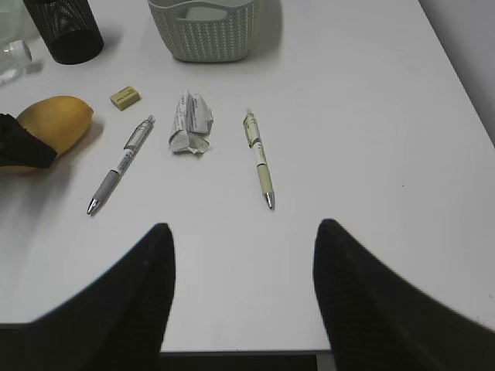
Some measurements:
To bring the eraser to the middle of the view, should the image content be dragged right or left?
right

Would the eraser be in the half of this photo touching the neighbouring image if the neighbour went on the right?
no

